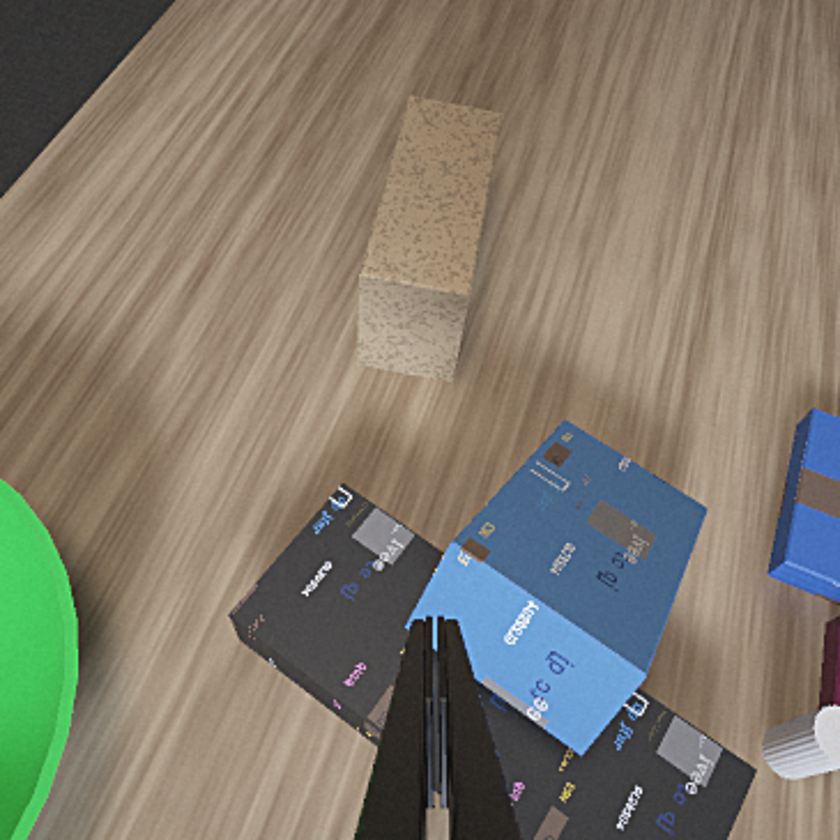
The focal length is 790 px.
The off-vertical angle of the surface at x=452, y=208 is 90°.
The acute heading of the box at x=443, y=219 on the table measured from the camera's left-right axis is 80°.
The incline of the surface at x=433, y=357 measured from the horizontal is 90°.
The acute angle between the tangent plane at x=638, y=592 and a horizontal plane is 30°.
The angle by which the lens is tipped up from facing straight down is 31°.
